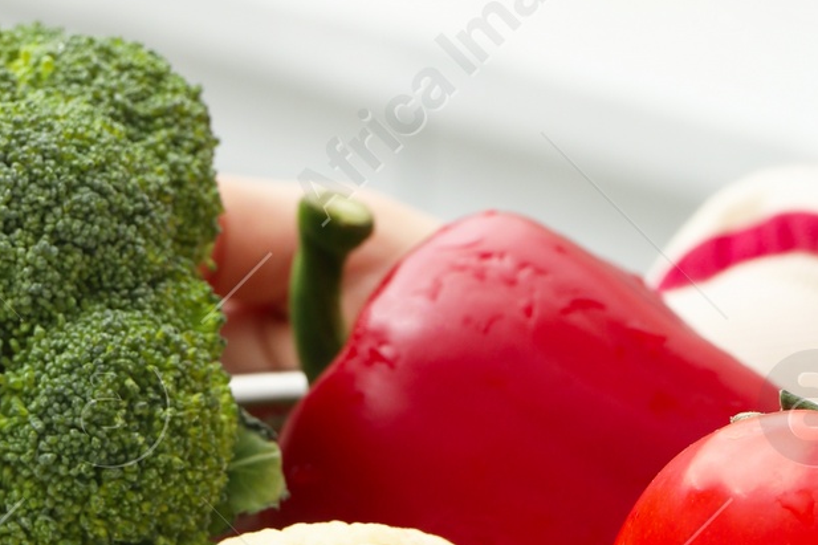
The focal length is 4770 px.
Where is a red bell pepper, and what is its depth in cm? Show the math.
Position in the image: (499, 393)
Edges: (301, 354), (772, 406)
Size in the image = √((772 - 301)² + (406 - 354)²) = 474 px
True size ≈ 9.1 cm
Depth = focal length × true size / size in the image = 4770 × 9.1 / 474 = 91.6 cm
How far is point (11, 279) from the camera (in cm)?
87.2
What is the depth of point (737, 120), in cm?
154.3
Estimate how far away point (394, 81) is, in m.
1.65
